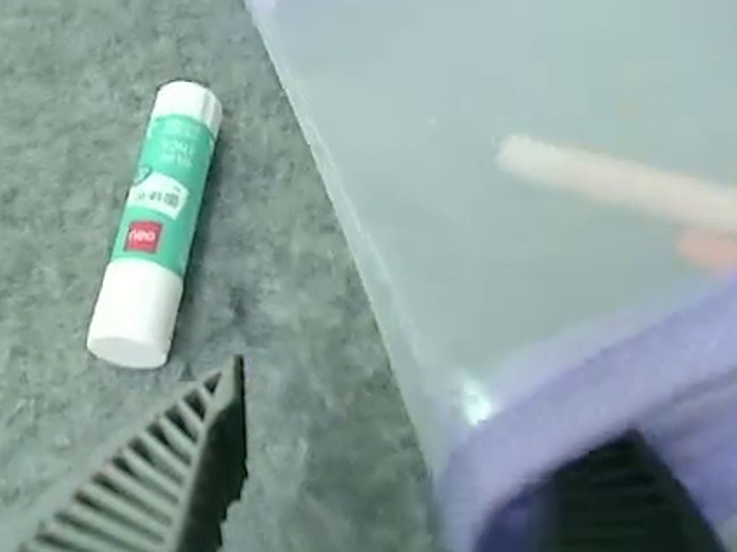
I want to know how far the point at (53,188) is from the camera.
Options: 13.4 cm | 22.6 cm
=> 22.6 cm
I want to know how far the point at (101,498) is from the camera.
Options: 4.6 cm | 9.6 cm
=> 9.6 cm
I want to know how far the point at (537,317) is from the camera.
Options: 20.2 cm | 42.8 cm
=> 20.2 cm
